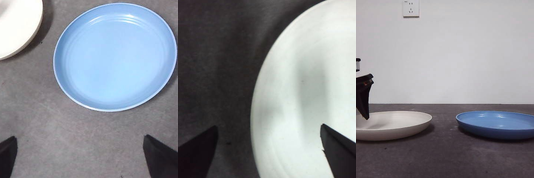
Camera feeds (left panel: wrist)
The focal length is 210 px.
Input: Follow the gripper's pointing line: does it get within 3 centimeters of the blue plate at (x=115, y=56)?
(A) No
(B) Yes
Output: A
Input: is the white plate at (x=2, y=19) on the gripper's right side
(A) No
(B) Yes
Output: A
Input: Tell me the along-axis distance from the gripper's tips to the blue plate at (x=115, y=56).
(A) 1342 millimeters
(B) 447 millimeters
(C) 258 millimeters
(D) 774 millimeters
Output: C
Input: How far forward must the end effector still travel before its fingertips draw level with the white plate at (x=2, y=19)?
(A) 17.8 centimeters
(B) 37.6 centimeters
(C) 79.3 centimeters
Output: B
